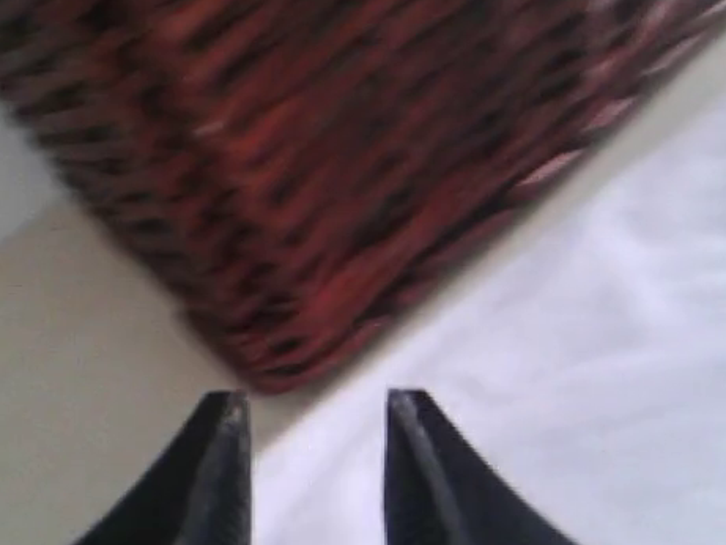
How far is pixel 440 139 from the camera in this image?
0.250m

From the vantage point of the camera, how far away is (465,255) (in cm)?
29.0

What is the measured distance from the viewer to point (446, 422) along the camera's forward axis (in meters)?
0.105

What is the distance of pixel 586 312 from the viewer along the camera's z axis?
0.264 metres

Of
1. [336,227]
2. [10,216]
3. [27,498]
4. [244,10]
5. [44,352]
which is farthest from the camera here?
[10,216]

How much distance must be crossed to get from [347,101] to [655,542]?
14.3cm

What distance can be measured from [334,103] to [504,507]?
148 mm

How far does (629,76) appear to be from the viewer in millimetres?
303

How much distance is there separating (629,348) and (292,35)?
143 millimetres

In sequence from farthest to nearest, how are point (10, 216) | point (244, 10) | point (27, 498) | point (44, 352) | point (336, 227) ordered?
point (10, 216)
point (44, 352)
point (27, 498)
point (336, 227)
point (244, 10)

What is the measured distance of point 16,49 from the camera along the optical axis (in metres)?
0.214

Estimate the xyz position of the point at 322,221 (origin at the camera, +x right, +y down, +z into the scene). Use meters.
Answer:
(-0.012, -0.015, 0.233)

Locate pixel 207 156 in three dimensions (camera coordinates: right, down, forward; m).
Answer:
(-0.040, -0.030, 0.197)

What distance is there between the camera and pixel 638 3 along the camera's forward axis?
28.5 centimetres

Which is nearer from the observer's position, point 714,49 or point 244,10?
point 244,10

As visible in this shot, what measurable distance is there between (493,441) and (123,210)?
5.73 inches

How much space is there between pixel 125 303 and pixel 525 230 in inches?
7.02

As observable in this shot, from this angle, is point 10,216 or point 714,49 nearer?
point 714,49

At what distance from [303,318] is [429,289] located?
58mm

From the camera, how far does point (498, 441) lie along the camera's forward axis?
0.804 ft

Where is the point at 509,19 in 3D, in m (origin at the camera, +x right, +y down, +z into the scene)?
(0.045, -0.078, 0.242)

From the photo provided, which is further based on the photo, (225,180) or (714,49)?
(714,49)

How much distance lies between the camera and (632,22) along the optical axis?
11.36 inches
